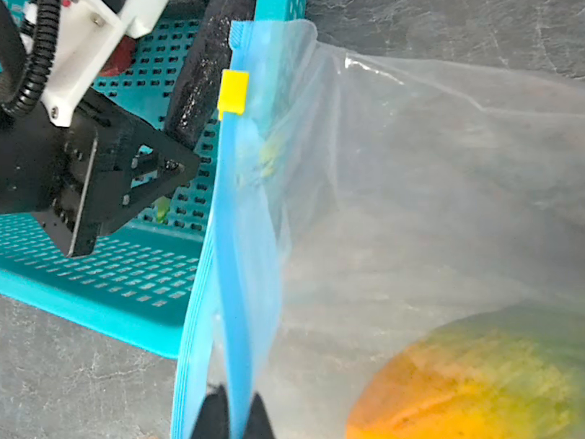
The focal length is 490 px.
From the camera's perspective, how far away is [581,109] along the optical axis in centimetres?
25.1

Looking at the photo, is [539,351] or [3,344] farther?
[3,344]

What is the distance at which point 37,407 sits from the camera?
1.309 feet

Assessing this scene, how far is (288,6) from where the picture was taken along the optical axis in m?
0.224

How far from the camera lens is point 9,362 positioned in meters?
0.419

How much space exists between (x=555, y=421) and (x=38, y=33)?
243mm

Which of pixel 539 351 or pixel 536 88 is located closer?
pixel 539 351

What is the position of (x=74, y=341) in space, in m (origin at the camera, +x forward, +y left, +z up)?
(0.387, 0.176, -0.090)

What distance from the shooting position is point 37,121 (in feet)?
0.686

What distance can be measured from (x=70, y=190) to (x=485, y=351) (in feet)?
0.651

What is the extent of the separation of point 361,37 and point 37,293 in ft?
0.777

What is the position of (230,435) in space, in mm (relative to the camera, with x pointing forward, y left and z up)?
(84, 11, -32)

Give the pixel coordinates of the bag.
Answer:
(465, 192)

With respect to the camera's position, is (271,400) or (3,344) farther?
(3,344)

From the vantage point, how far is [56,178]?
0.225 meters

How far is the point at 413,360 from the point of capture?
242 mm

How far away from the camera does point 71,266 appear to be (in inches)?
11.17

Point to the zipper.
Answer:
[232, 251]

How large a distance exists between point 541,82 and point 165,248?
0.776 ft

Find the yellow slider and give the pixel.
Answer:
(232, 92)
